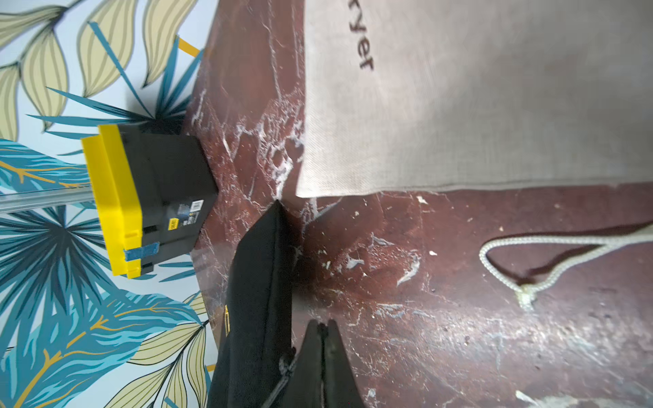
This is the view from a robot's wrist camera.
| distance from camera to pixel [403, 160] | 124 millimeters |
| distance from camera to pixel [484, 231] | 155 millimeters |
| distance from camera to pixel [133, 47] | 384 millimeters |
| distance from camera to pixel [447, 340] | 185 millimeters |
